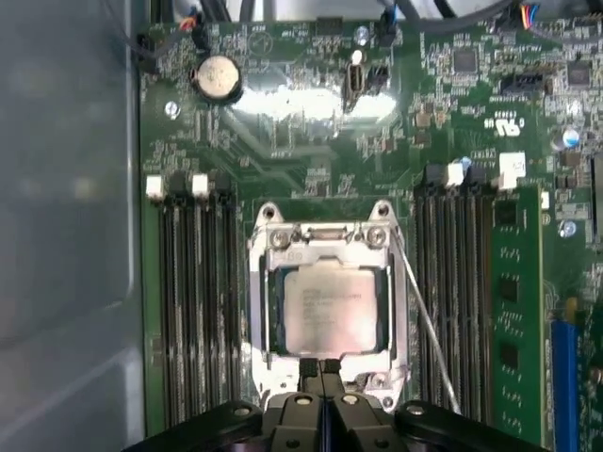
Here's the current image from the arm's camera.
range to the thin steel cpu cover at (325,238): 17.7 cm
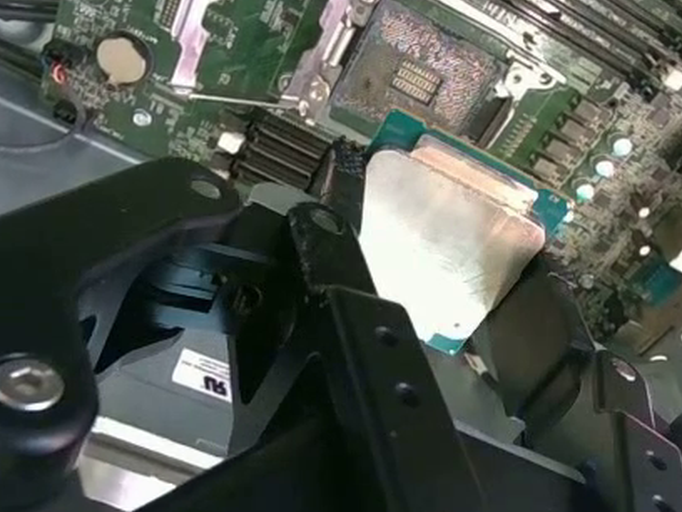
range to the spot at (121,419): 20.1 cm
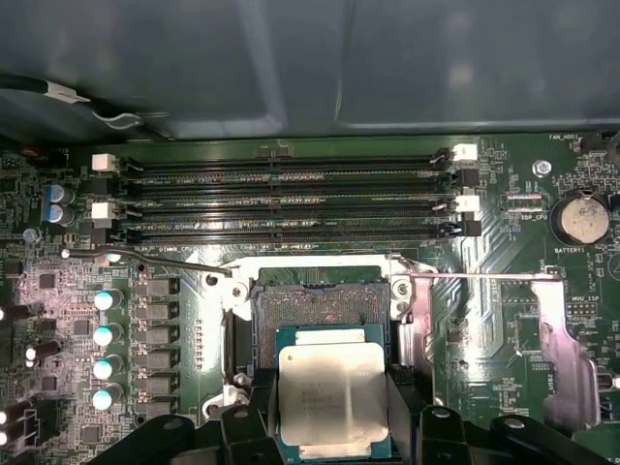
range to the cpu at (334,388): 15.3 cm
